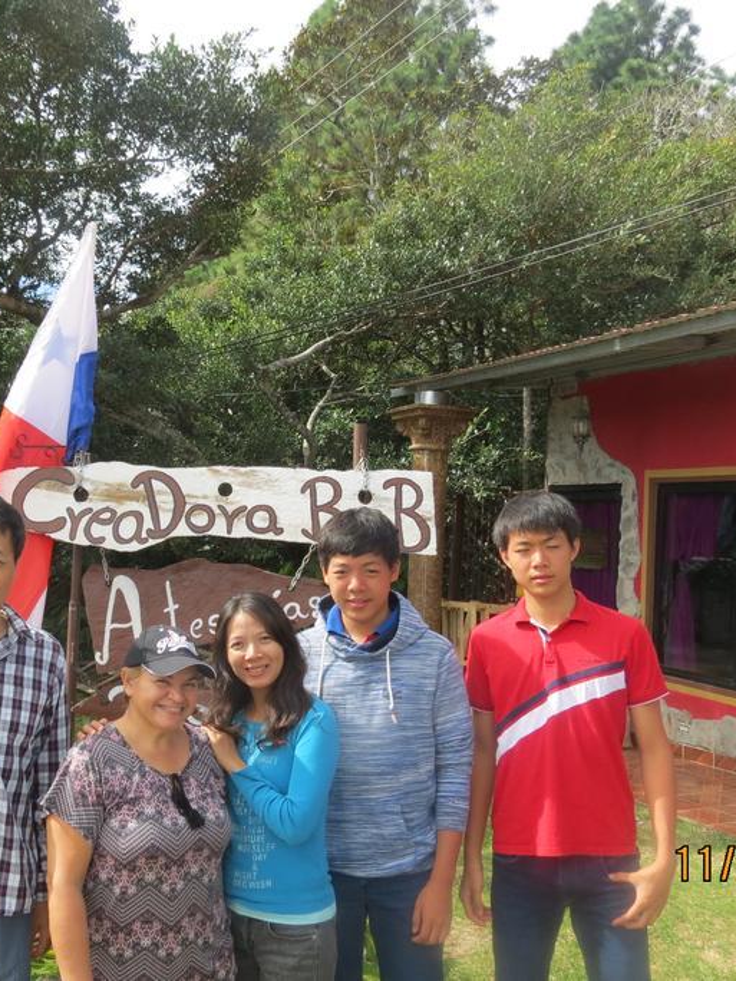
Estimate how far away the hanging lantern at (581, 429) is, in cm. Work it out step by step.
Edge pixels: (581, 405), (581, 449)
Real size ≈ 34.2 cm
Apparent size = 449 - 405 = 44 px
Focal length ≈ 950 px
Depth = focal length * real size / apparent size = 950 * 34.2 / 44 = 738.4 cm
